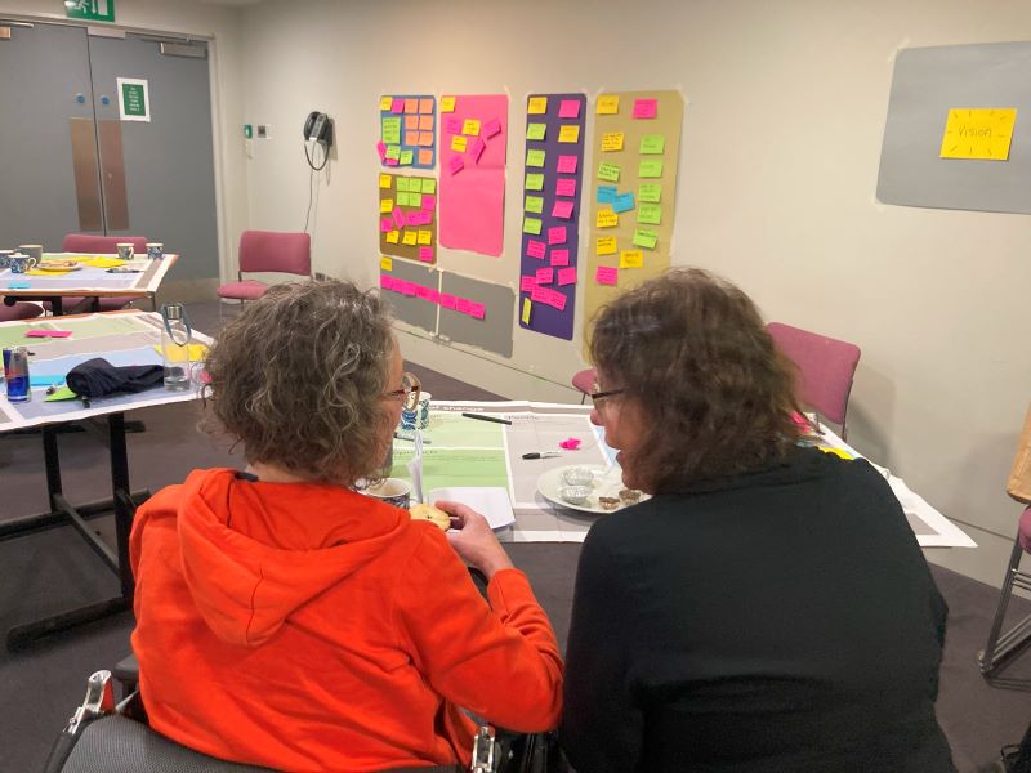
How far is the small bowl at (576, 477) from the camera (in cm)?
170.3
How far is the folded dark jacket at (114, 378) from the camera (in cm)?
215.4
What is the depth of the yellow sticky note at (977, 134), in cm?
255.9
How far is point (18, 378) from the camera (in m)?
2.08
